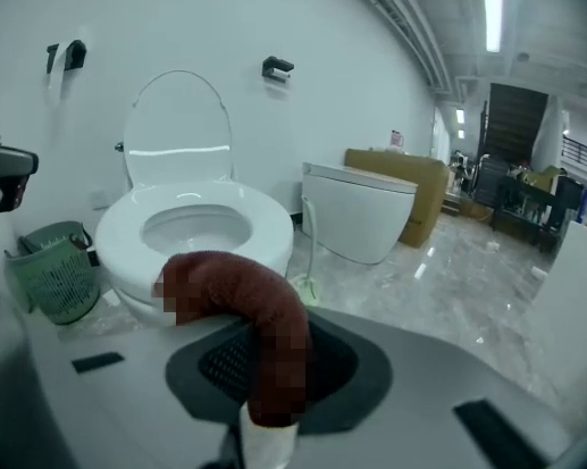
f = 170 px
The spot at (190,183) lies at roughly 44.8 cm from the camera.
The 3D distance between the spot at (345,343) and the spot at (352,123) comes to 177.8 cm.
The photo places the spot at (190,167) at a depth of 46.8 cm.
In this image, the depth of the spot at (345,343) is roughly 6.7 cm.
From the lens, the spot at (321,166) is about 94.3 cm away.
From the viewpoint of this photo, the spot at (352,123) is 137.5 cm away.
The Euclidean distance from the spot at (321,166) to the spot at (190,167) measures 71.4 cm.
